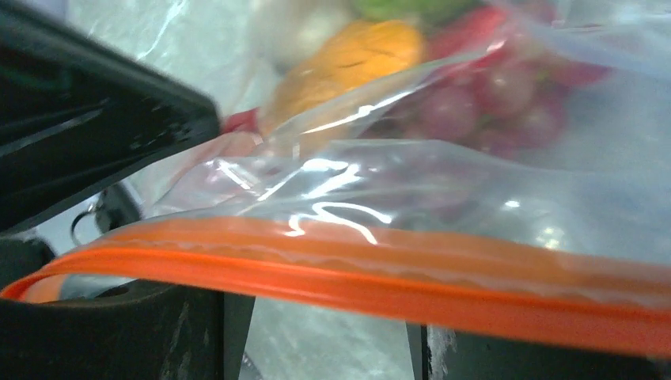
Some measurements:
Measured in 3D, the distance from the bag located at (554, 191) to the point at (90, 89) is 0.166 m.
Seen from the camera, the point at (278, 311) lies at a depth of 0.244 m.
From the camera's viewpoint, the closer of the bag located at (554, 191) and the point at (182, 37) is the bag located at (554, 191).
